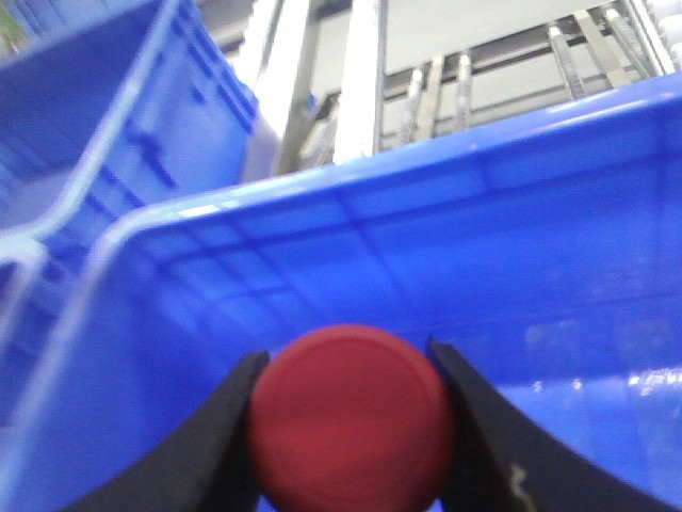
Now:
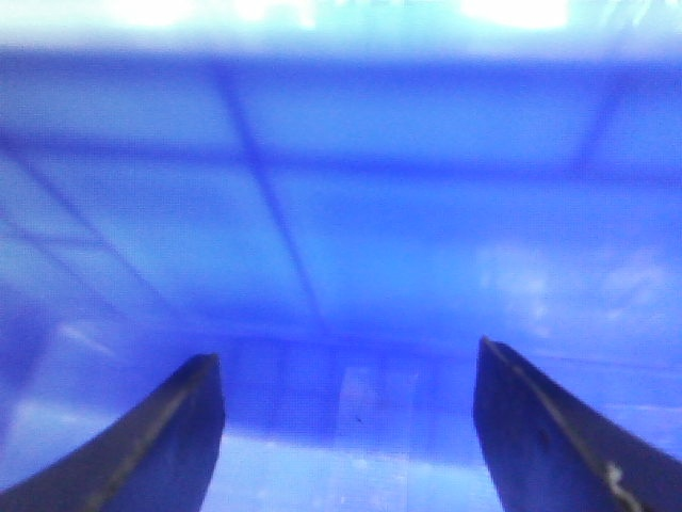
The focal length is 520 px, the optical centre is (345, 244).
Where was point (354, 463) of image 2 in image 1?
hidden
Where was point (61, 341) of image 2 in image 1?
hidden
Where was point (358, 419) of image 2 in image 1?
hidden
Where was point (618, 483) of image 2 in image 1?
on the gripper
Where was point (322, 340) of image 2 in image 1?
[423, 329]
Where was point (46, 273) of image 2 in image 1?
[259, 314]
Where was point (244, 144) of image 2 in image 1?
[349, 217]
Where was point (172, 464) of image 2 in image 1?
on the gripper
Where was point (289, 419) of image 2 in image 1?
hidden
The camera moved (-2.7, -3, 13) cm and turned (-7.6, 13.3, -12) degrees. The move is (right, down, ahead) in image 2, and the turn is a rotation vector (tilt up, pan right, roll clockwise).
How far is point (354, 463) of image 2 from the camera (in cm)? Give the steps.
Same point in image 1: hidden, so can't triangulate
Depth by eye ~ 21.4 cm
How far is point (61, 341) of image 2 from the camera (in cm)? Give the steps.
Same point in image 1: hidden, so can't triangulate
Depth by eye ~ 24.6 cm
